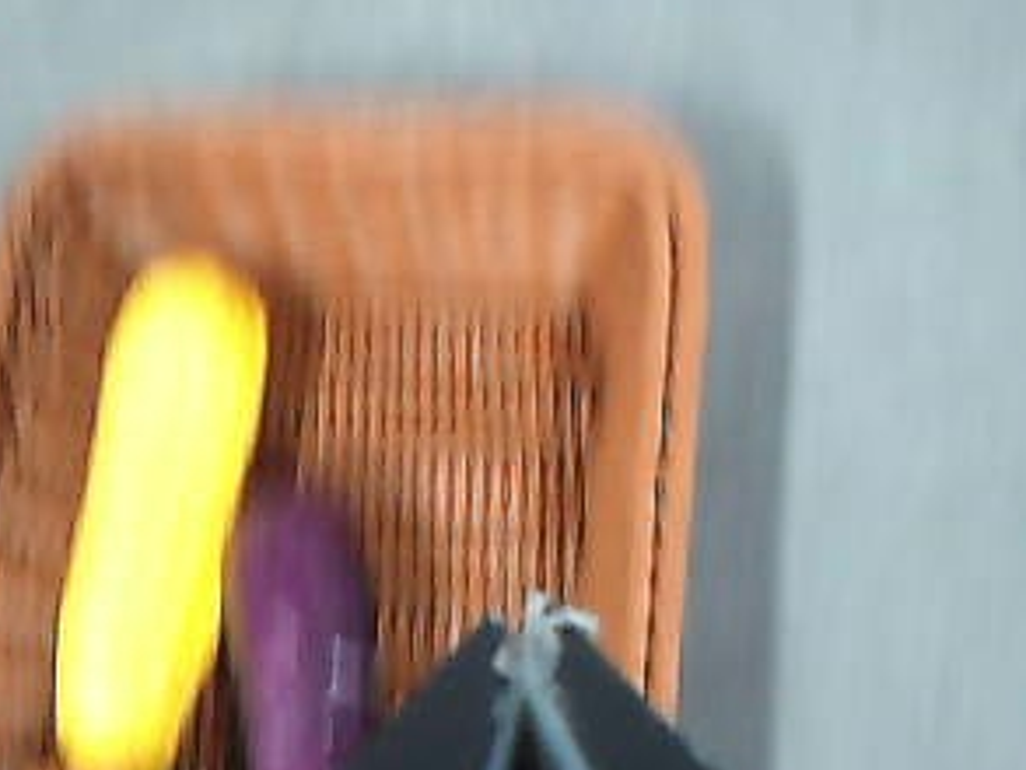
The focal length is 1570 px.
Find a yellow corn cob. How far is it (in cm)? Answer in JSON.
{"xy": [183, 369], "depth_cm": 41.7}
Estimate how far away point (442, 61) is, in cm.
50.5
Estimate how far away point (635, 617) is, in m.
0.376
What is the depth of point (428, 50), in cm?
50.8
